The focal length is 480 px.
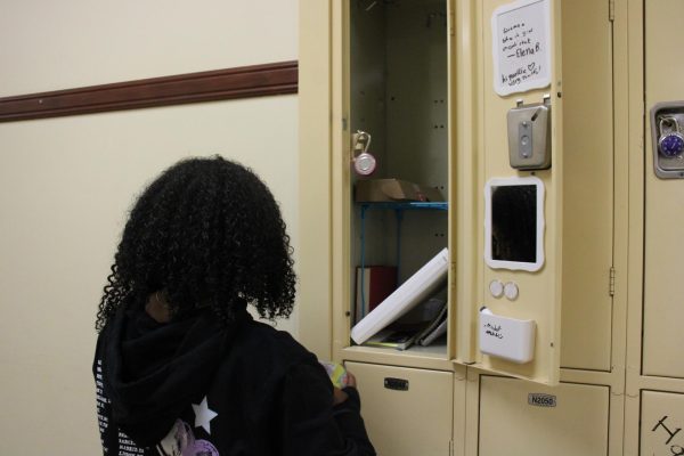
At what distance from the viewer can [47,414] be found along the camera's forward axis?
6.43 ft

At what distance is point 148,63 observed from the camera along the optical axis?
175 cm

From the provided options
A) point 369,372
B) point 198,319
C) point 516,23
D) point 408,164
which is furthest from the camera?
point 408,164

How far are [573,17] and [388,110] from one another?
2.06 feet

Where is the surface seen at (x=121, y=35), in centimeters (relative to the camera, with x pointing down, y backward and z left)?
(-72, -180, 82)

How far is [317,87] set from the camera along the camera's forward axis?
4.09 ft

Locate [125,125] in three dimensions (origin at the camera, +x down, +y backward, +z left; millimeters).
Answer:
(-379, -1793, 802)

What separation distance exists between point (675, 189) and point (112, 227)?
69.9 inches

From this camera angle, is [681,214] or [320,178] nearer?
[681,214]

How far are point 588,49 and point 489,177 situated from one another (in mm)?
349

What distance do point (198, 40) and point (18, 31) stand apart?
0.93 m

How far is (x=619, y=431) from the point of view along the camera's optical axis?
1.01m

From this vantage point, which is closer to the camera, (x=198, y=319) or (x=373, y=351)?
(x=198, y=319)

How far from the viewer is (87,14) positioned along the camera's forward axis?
1860 millimetres

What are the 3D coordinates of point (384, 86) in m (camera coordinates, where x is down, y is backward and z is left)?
(-0.46, -1.56, -0.14)

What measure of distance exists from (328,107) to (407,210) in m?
0.45

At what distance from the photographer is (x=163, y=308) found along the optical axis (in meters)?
0.89

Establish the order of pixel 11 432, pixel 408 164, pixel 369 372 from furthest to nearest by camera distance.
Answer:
pixel 11 432
pixel 408 164
pixel 369 372

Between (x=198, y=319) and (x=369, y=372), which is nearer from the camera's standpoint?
(x=198, y=319)

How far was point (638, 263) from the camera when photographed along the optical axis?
3.30 feet

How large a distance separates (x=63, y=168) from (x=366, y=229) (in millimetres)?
1317

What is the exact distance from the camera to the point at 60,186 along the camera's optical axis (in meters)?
1.92

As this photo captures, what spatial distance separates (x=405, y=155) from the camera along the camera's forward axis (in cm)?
155
